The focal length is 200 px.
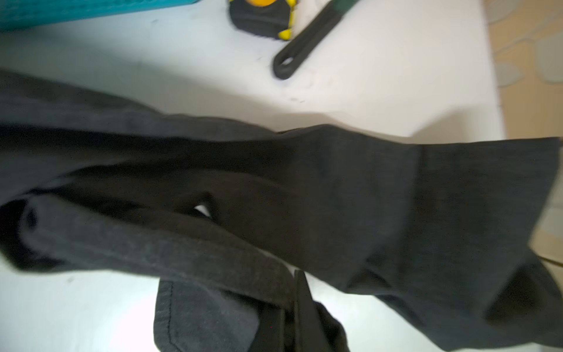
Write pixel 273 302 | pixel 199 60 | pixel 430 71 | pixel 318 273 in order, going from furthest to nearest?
pixel 430 71, pixel 199 60, pixel 318 273, pixel 273 302

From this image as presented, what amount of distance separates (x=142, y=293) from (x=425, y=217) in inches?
11.27

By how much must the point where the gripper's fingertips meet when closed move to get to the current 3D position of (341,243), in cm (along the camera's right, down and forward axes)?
(6.0, 2.0, 11.2)

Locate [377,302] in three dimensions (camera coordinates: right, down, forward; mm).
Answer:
(98, 132, 211)

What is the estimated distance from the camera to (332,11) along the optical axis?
0.229 metres

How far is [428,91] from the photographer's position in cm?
25.1

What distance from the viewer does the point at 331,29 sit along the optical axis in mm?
230

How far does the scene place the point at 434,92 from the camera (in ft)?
0.826

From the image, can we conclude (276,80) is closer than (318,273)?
No

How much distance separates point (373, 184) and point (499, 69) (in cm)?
24.1

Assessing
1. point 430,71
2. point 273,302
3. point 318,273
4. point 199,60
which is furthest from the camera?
point 430,71

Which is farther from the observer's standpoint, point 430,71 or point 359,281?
point 430,71

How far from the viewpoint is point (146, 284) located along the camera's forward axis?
0.627 ft

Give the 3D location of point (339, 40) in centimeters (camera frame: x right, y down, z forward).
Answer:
(6.6, -15.1, 24.3)

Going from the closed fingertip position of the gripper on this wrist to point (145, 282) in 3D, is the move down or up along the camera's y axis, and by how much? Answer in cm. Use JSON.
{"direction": "down", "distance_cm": 5.0}

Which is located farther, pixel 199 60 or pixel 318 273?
pixel 199 60

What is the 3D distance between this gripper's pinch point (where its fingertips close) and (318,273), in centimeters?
11.6

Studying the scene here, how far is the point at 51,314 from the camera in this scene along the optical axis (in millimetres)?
181

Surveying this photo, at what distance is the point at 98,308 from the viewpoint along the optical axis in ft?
0.607

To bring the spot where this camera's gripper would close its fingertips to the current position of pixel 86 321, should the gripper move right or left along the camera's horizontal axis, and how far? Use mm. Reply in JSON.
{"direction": "left", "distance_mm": 184}

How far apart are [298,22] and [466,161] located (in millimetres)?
233

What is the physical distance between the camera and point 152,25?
22.0 cm

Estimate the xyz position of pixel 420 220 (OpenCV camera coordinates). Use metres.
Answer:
(0.137, 0.047, 0.200)

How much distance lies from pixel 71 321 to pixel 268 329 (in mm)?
241

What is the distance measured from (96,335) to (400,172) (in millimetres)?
337

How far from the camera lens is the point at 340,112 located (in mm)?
232

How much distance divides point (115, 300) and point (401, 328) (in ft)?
0.947
